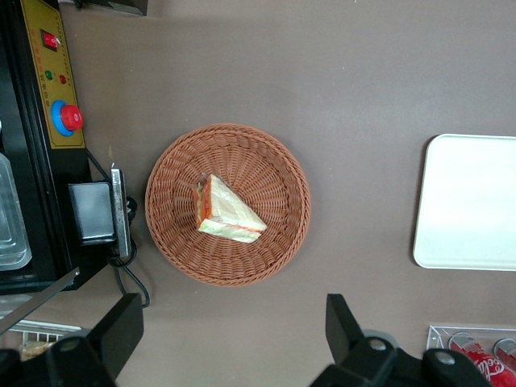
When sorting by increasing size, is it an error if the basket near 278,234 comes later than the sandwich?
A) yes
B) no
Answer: B
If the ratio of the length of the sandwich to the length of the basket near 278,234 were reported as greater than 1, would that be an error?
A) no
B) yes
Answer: B
